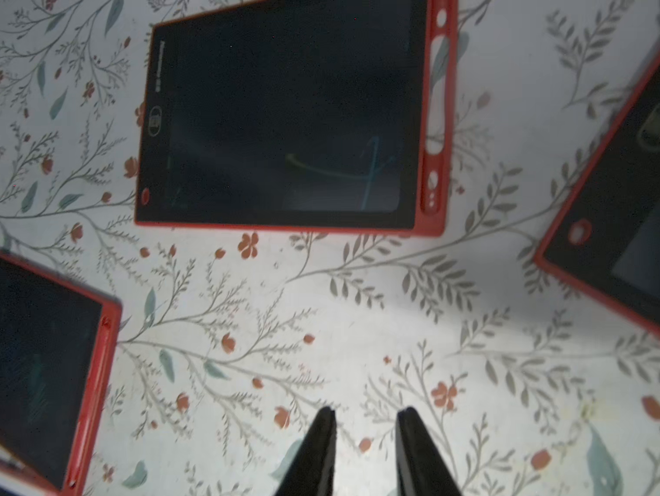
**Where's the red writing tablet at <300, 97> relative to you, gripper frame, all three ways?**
Left 1.7 inches, up 3.5 inches, forward 5.4 inches

